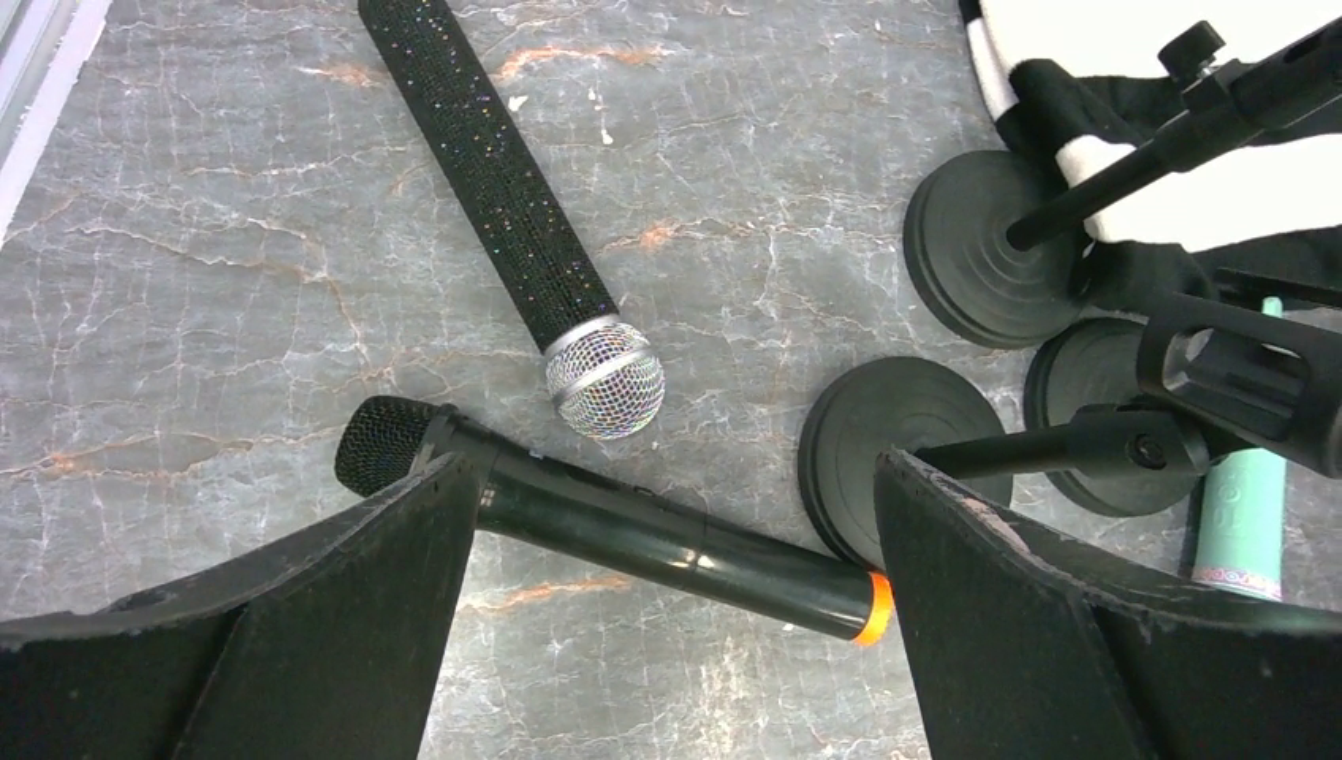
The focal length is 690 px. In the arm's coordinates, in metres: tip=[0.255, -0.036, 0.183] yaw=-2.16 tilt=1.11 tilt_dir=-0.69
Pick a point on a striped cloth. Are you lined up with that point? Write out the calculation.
Striped cloth: pixel (1078, 87)
Spot straight below the gripper: (610, 498)
Gap right in the image ≈ 0.255 m
Gap up in the image ≈ 0.226 m
Image right, in the arm's axes = (cos(yaw), sin(yaw)) = (cos(-2.16), sin(-2.16)) = (-0.556, -0.831)
Image up, in the arm's axes = (-sin(yaw), cos(yaw)) = (0.831, -0.556)
Move = gap right * image right + gap up * image up = 0.255 * (-0.556, -0.831) + 0.226 * (0.831, -0.556) = (0.046, -0.338) m
Goal = tip + move = (0.255, -0.036) + (0.046, -0.338) = (0.301, -0.374) m
Length of the move = sqrt(0.046^2 + (-0.338)^2) = 0.341 m
Lined up (within 0.02 m)? 0.341 >= 0.02, so no
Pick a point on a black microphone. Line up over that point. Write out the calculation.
Black microphone: pixel (551, 505)
Spot straight below the gripper: (610, 498)
Gap right in the image ≈ -0.024 m
Gap up in the image ≈ -0.003 m
Image right, in the arm's axes = (cos(yaw), sin(yaw)) = (cos(-2.16), sin(-2.16)) = (-0.556, -0.831)
Image up, in the arm's axes = (-sin(yaw), cos(yaw)) = (0.831, -0.556)
Move = gap right * image right + gap up * image up = -0.024 * (-0.556, -0.831) + (-0.003) * (0.831, -0.556) = (0.011, 0.022) m
Goal = tip + move = (0.255, -0.036) + (0.011, 0.022) = (0.266, -0.014) m
Length of the move = sqrt(0.011^2 + 0.022^2) = 0.025 m
Lined up before moving (within 0.02 m)? 0.025 >= 0.02, so no
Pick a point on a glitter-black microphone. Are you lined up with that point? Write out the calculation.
Glitter-black microphone: pixel (603, 368)
Spot straight below the gripper: (610, 498)
Gap right in the image ≈ -0.005 m
Gap up in the image ≈ 0.051 m
Image right, in the arm's axes = (cos(yaw), sin(yaw)) = (cos(-2.16), sin(-2.16)) = (-0.556, -0.831)
Image up, in the arm's axes = (-sin(yaw), cos(yaw)) = (0.831, -0.556)
Move = gap right * image right + gap up * image up = -0.005 * (-0.556, -0.831) + 0.051 * (0.831, -0.556) = (0.045, -0.024) m
Goal = tip + move = (0.255, -0.036) + (0.045, -0.024) = (0.300, -0.060) m
Length of the move = sqrt(0.045^2 + (-0.024)^2) = 0.051 m
Lined up (within 0.02 m)? 0.051 >= 0.02, so no
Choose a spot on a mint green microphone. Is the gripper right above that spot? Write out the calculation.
Mint green microphone: pixel (1236, 566)
Spot straight below the gripper: (610, 498)
Gap right in the image ≈ 0.316 m
Gap up in the image ≈ -0.032 m
Image right, in the arm's axes = (cos(yaw), sin(yaw)) = (cos(-2.16), sin(-2.16)) = (-0.556, -0.831)
Image up, in the arm's axes = (-sin(yaw), cos(yaw)) = (0.831, -0.556)
Move = gap right * image right + gap up * image up = 0.316 * (-0.556, -0.831) + (-0.032) * (0.831, -0.556) = (-0.202, -0.245) m
Goal = tip + move = (0.255, -0.036) + (-0.202, -0.245) = (0.053, -0.281) m
Length of the move = sqrt((-0.202)^2 + (-0.245)^2) = 0.318 m
Lined up (within 0.02 m)? 0.318 >= 0.02, so no
